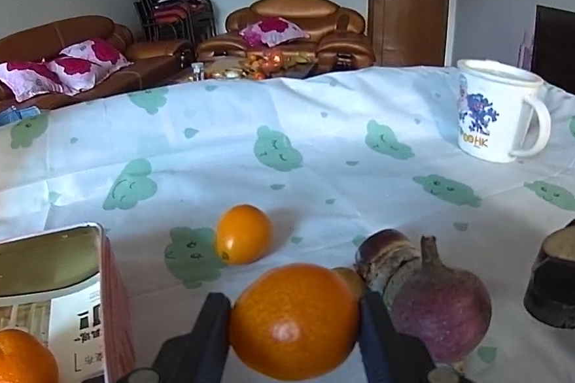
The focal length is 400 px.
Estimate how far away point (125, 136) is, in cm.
36.3
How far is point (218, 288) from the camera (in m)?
0.233
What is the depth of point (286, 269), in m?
0.116
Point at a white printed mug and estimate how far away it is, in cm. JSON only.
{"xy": [499, 102], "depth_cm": 35.7}
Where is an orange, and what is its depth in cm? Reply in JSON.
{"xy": [296, 320], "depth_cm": 10.3}
